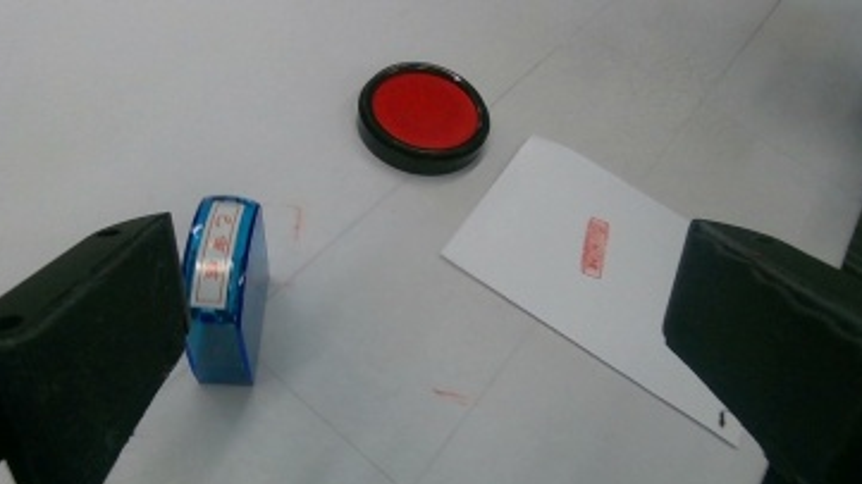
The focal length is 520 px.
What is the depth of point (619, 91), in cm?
31.8
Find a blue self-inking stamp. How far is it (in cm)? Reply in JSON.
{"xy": [225, 251], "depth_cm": 15.7}
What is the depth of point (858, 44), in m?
0.390
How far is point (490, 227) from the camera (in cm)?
25.0
